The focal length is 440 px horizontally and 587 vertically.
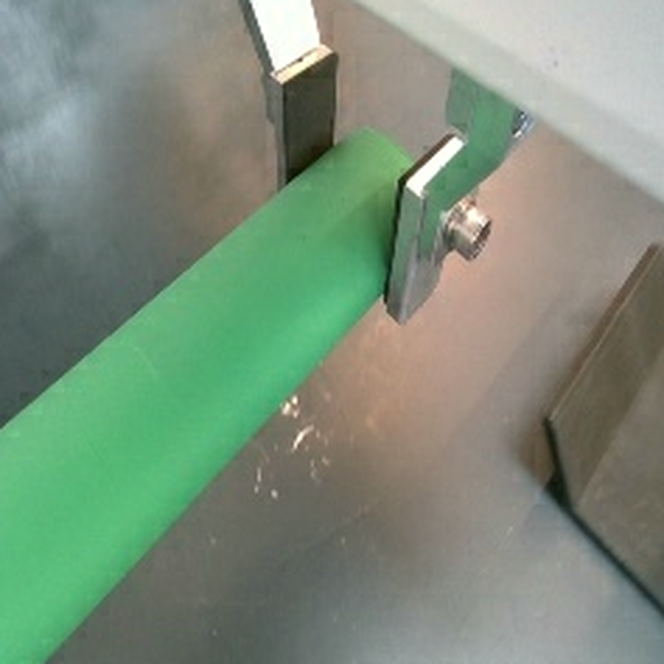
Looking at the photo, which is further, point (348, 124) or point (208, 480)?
point (348, 124)

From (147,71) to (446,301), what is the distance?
0.615ft

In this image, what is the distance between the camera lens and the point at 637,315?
227 millimetres

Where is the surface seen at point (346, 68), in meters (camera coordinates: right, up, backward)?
(0.009, 0.121, -0.266)

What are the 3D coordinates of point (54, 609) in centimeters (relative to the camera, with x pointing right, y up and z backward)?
(-6.6, -4.9, -10.2)

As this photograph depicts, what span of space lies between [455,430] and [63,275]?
0.638 ft

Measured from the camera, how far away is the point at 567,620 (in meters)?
0.186

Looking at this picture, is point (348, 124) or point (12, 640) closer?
point (12, 640)

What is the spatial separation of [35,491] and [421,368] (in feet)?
0.613

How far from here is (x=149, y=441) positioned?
10.9 centimetres

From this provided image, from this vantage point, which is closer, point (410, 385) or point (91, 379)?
point (91, 379)

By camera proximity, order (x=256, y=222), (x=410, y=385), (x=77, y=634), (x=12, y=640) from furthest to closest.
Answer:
1. (x=410, y=385)
2. (x=77, y=634)
3. (x=256, y=222)
4. (x=12, y=640)

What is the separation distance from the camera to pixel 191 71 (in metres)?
0.220

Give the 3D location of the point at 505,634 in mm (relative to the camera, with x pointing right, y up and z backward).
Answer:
(72, -95, -183)

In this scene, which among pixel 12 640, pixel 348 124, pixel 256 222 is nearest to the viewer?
pixel 12 640

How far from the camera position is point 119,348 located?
116mm

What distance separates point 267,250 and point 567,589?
6.74 inches

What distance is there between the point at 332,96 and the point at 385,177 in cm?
3.0

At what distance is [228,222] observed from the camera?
0.228 metres

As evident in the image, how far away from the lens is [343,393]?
235 millimetres

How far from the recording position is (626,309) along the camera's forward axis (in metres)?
0.220

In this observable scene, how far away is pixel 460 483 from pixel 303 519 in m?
0.077

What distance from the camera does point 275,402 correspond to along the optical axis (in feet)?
0.420
